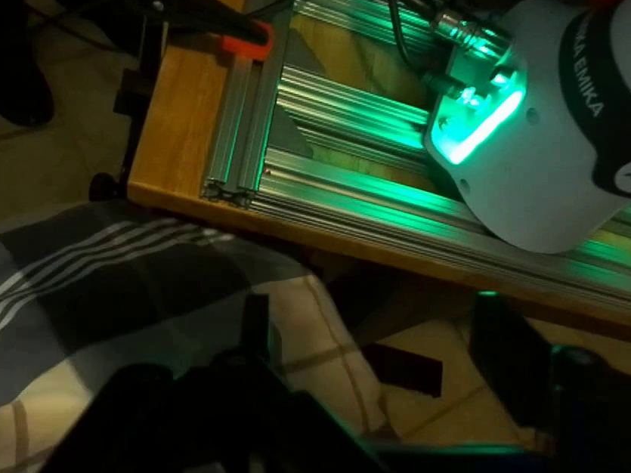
Give me the depth of the spot at (442, 122). (Unit: millimeters)
Answer:
438mm
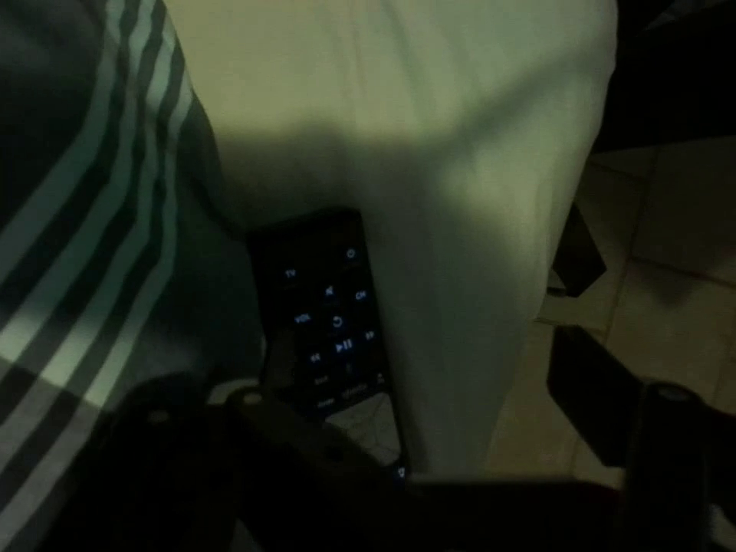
Give me the depth of the spot at (404, 36). (Unit: millimeters)
Answer:
234mm
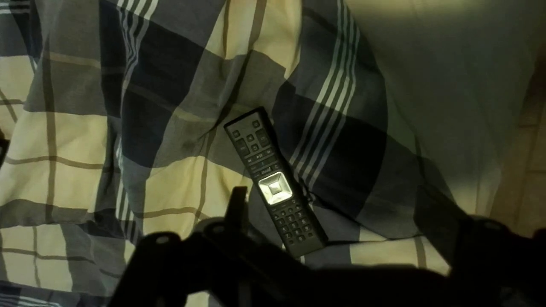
Give me the depth of the spot at (496, 148). (Unit: millimeters)
Answer:
430mm
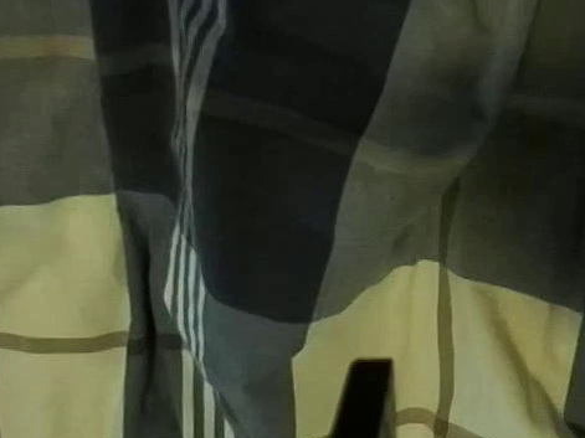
Give me the depth of the spot at (354, 63). (Unit: millimeters)
Answer:
321mm
